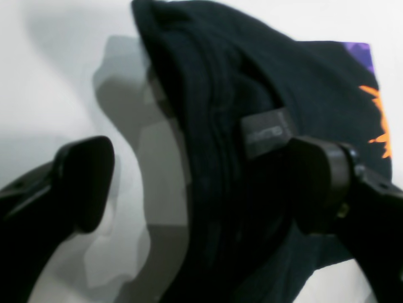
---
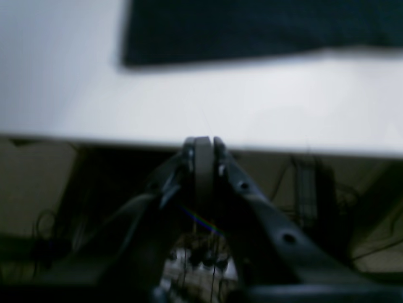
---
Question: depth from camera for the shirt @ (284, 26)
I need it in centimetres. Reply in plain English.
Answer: The shirt @ (284, 26) sits about 20.4 centimeters away.

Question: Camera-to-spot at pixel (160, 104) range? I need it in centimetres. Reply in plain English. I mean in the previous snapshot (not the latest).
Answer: It's roughly 15.3 centimeters from the lens.

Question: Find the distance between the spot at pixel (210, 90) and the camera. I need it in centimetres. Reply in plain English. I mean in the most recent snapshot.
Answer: About 18.9 centimeters from the camera.

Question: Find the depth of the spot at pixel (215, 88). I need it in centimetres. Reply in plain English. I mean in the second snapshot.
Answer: Close to 18.9 centimeters.

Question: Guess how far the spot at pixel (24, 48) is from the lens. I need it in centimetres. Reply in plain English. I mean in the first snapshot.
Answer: Somewhere near 12.4 centimeters.

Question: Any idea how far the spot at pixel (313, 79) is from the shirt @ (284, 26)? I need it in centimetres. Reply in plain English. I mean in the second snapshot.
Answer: The distance is about 6.0 centimeters.

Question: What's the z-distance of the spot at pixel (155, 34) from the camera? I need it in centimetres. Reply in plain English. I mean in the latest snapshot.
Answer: Approximately 20.8 centimeters.

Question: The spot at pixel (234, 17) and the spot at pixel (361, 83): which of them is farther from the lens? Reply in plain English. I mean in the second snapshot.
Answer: The spot at pixel (234, 17) is farther.

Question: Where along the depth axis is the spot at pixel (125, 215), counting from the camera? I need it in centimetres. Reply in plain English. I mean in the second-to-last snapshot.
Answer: Approximately 13.5 centimeters.

